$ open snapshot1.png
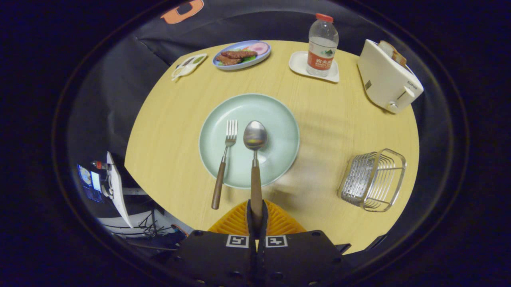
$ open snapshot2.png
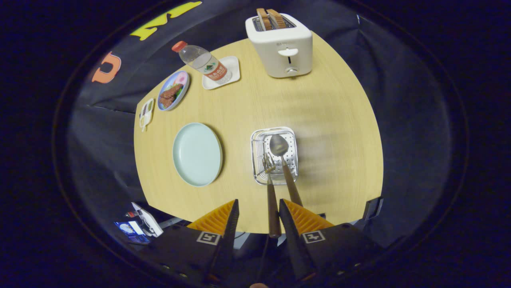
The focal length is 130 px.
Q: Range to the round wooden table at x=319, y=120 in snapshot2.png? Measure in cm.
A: I'd estimate 27.1 cm.
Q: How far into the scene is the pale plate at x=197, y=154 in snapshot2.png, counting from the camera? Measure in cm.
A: 35.3 cm.
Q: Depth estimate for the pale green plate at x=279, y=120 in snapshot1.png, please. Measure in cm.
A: 24.3 cm, roughly.
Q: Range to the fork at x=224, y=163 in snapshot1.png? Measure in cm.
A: It's about 22.2 cm away.
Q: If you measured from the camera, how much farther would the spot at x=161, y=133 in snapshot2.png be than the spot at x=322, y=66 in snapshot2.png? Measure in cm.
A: 16.2 cm farther.
